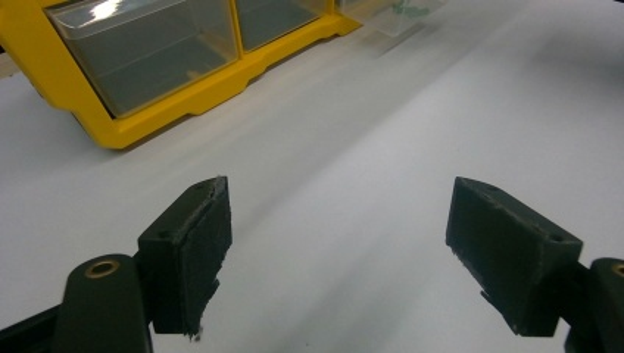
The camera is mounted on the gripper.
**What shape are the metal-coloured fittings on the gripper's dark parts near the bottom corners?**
Round, like small rings

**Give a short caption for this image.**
Open gripper facing an empty tabletop

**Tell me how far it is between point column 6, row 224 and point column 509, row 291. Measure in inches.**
~11.3 inches

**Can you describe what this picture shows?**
Two black gripper fingers are held open over a white surface, with a yellow-framed unit of clear plastic compartments at the top.

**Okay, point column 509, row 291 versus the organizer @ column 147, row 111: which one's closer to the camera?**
Point column 509, row 291

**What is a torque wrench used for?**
It is used to tighten a nut or bolt to a specific torque.

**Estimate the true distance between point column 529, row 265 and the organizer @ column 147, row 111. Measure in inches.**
~10.2 inches

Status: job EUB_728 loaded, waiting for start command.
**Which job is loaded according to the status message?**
EUB_728

